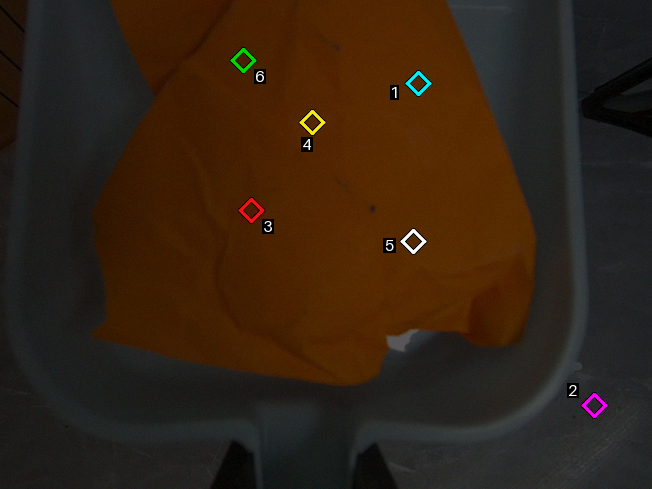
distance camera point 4 6.9 centimeters
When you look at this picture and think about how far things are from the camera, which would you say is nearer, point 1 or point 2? Point 1
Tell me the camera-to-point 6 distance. 6.8 centimeters
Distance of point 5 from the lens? 7.6 centimeters
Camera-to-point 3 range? 6.9 centimeters
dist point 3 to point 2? 39.9 centimeters
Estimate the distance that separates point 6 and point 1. 3.6 centimeters
